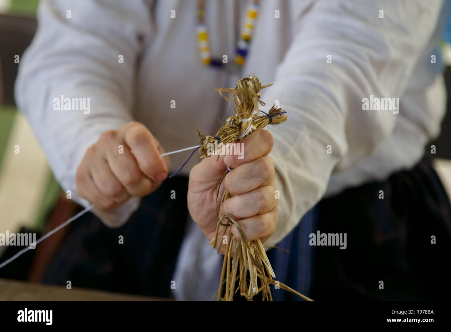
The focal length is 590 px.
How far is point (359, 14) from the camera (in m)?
0.620
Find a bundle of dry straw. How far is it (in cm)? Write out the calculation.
Pixel: (243, 251)
Endpoints: (241, 79), (248, 300)
Size in the image = √((248 − 241)² + (300 − 79)²) = 221 px
Real size ≈ 19.0 cm
Depth = focal length × real size ÷ size in the image = 590 × 19.0 ÷ 221 = 50.7 cm
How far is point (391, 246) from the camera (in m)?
0.757
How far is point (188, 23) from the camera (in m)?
0.761
